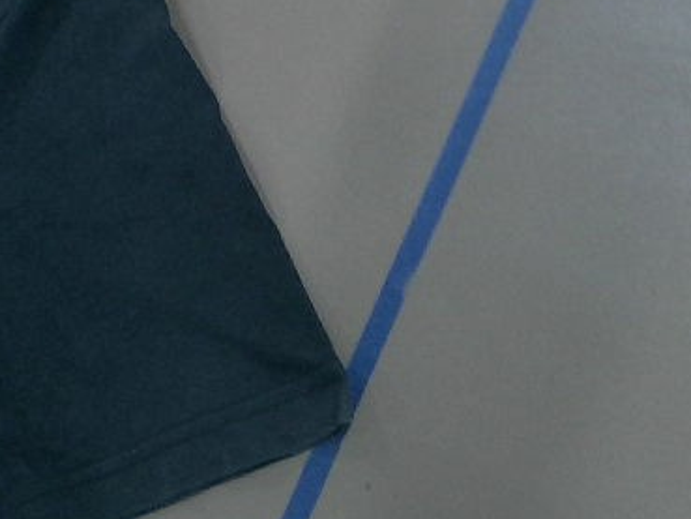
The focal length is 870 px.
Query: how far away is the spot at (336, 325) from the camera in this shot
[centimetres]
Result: approx. 33.9 cm
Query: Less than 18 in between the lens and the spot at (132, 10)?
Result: yep
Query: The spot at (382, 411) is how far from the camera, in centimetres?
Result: approx. 33.2 cm
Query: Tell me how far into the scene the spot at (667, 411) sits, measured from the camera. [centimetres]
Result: approx. 31.1 cm
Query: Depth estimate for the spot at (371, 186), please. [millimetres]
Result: approx. 341 mm
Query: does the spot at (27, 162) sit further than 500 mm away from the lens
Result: nope
